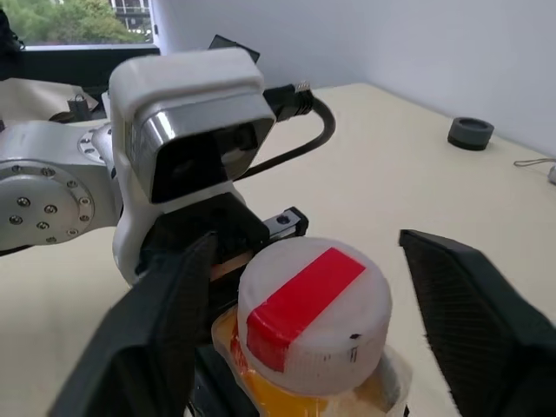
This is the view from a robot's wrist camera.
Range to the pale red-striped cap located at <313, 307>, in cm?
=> 9.1
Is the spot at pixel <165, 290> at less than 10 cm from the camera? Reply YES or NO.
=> YES
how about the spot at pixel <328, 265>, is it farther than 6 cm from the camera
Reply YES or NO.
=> YES
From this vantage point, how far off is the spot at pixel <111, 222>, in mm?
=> 206
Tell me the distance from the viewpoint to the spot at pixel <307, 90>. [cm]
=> 15.7
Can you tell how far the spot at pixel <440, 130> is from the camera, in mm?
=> 622
